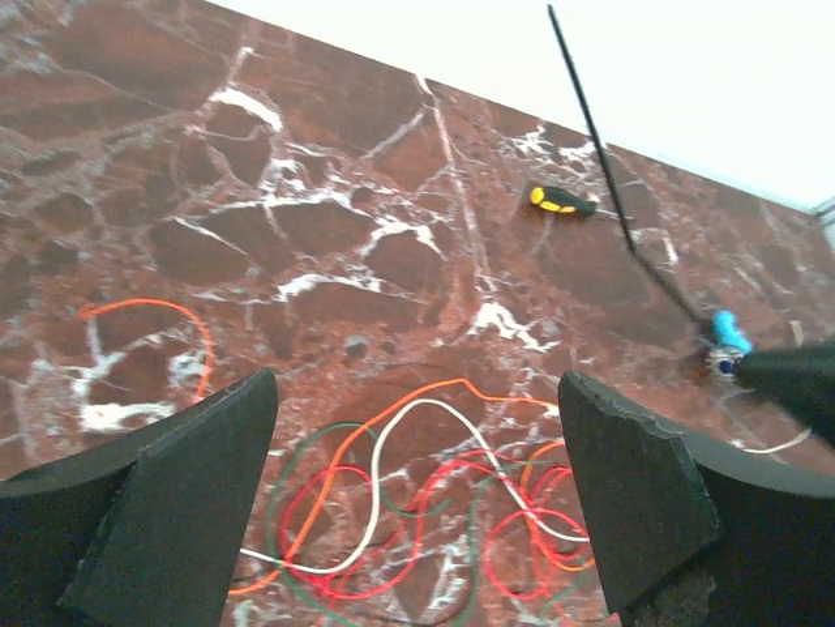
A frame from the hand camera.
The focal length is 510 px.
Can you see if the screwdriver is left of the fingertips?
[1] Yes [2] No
[2]
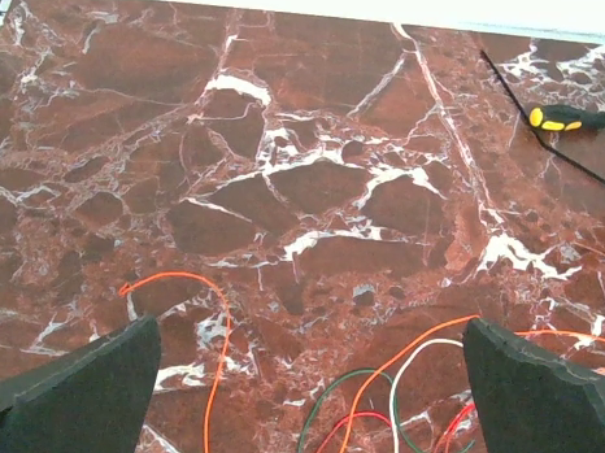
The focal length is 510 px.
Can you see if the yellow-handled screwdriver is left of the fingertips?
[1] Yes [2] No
[2]
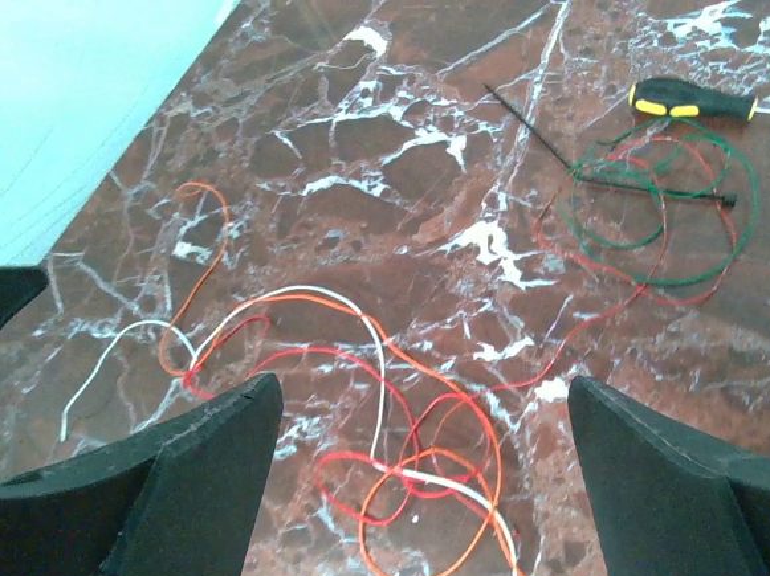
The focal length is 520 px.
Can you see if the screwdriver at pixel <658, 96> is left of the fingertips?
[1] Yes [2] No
[2]
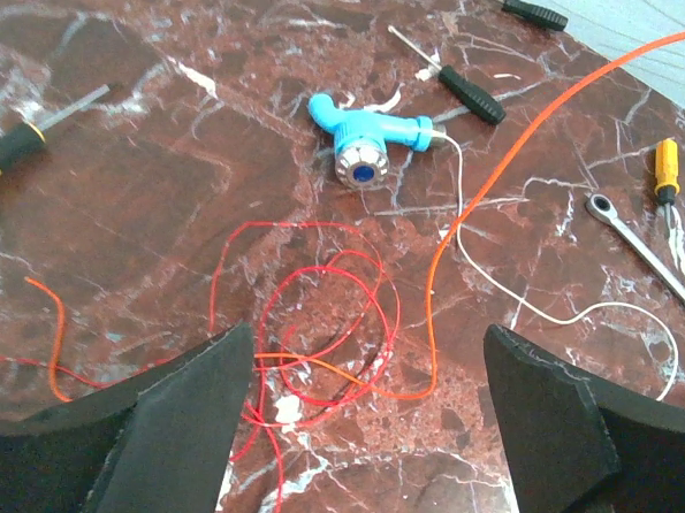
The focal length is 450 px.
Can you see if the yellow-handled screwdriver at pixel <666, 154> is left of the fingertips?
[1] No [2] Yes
[1]
